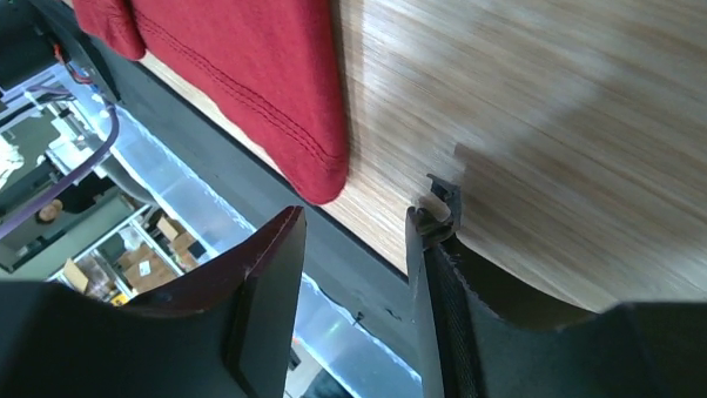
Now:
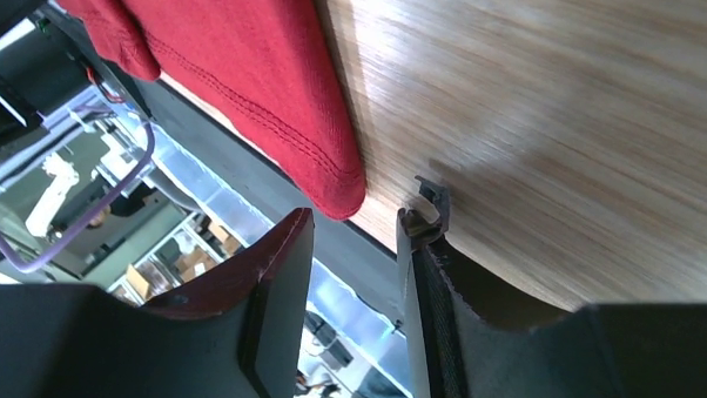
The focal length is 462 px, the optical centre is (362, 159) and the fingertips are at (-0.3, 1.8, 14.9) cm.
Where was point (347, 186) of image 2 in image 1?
[332, 170]
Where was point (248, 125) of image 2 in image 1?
[236, 108]
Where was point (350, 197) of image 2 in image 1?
[333, 182]
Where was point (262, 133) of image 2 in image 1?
[250, 117]
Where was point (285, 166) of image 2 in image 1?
[270, 150]
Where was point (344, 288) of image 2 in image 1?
[306, 281]
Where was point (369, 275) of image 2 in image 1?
[335, 266]
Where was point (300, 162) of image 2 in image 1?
[286, 147]
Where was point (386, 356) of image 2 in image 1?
[341, 355]
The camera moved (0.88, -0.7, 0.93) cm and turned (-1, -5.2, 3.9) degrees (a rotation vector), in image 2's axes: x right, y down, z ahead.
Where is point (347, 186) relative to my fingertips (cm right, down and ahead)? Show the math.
Match in image 1: (332, 170)
Lens distortion: small
Without the rotation = (332, 170) rotated by (1, 5.2, -3.9) degrees = (374, 163)
Shift in x = 374 - 347 = 27 px
Pixels from centre = 374 - 362 = 12 px
Depth = (focal length · move right - pixels from centre · move ahead) / shift = (462 · 0.88 - 12 · 0.93) / 27 = (406.56 - 11.16) / 27 = 395.4 / 27 = 14.6 cm
Right of the camera = (x - centre x) · depth / focal length = (347 - 362) · 14.6 / 462 = -0.5 cm
Down from the camera = (y - centre y) · depth / focal length = (186 - 159) · 14.6 / 462 = 0.9 cm
Offset = (right, down, depth) - fingertips = (-0.5, 0.9, 14.6) - (-0.3, 1.8, 14.9) = (-0.2, -0.9, -0.3) cm
Between the fingers? maybe
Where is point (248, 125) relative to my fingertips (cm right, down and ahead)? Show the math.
Match in image 1: (236, 108)
Lens distortion: small
Without the rotation = (236, 108) rotated by (1, 5.2, -3.9) degrees = (276, 108)
Shift in x = 276 - 248 = 28 px
Pixels from centre = 276 - 362 = -86 px
Depth = (focal length · move right - pixels from centre · move ahead) / shift = (462 · 0.88 - (-86) · 0.93) / 28 = (406.56 - (-79.98)) / 28 = 486.54 / 28 = 17.4 cm
Right of the camera = (x - centre x) · depth / focal length = (248 - 362) · 17.4 / 462 = -4.3 cm
Down from the camera = (y - centre y) · depth / focal length = (125 - 159) · 17.4 / 462 = -1.3 cm
Offset = (right, down, depth) - fingertips = (-4.3, -1.3, 17.4) - (-0.3, 1.8, 14.9) = (-4.0, -3.1, 2.5) cm
Between the fingers? no
